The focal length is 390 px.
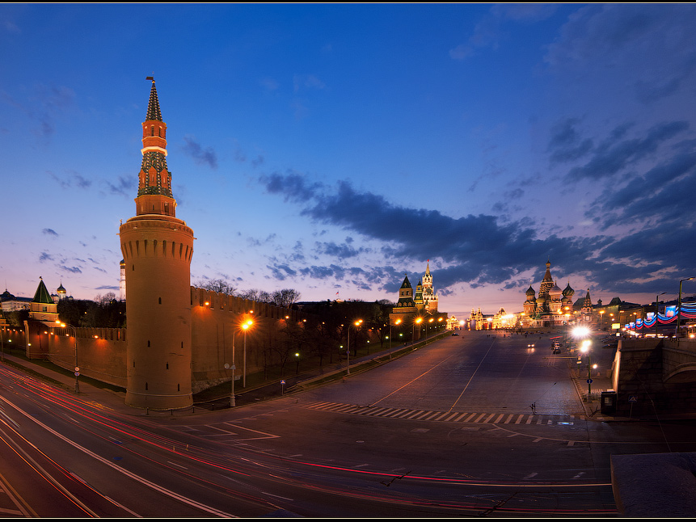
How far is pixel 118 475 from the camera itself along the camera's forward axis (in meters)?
19.6

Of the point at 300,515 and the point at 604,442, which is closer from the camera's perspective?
the point at 300,515

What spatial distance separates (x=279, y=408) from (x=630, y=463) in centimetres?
3115

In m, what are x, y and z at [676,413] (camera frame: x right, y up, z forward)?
(29.45, -13.74, 35.50)

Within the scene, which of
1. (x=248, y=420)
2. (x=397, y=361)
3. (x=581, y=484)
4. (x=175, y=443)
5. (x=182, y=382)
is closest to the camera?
(x=581, y=484)

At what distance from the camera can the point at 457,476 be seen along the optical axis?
64.3 feet

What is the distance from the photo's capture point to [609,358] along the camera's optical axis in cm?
5993

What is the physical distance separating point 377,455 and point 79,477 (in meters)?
15.6

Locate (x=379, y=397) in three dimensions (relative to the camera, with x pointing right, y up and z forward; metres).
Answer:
(3.36, -14.84, 42.46)

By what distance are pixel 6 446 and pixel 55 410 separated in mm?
13186

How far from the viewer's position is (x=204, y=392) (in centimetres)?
4521

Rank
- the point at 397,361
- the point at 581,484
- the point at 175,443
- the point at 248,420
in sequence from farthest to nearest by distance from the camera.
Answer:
1. the point at 397,361
2. the point at 248,420
3. the point at 175,443
4. the point at 581,484

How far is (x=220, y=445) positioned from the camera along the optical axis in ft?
82.5

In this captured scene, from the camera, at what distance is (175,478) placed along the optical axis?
19145 millimetres

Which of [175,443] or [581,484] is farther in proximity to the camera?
[175,443]

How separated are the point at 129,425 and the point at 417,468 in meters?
23.4

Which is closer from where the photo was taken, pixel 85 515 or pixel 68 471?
pixel 85 515

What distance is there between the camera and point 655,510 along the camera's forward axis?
834 cm

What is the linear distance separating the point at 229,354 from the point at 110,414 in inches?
686

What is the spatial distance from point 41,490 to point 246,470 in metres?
9.15

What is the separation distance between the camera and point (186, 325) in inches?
1571

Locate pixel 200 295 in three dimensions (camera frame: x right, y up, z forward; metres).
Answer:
(-17.77, -4.19, 47.09)

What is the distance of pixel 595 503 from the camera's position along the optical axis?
16270mm
